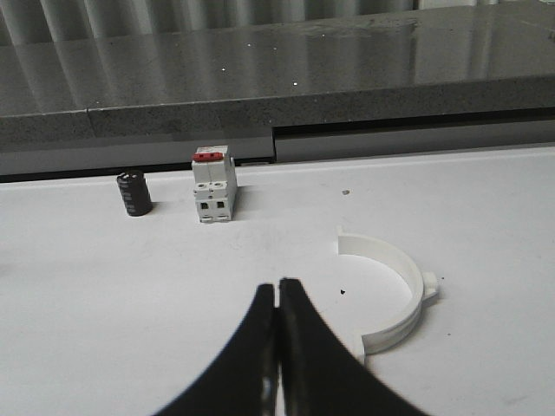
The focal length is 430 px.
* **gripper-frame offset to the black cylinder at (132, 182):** 16.4 cm left / 8.0 cm down / 35.2 cm forward.
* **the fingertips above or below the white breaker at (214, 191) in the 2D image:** Below.
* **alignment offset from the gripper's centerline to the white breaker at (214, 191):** 6.9 cm left / 8.0 cm down.
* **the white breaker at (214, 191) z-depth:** 45.0 cm.
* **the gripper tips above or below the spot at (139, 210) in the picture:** Below.
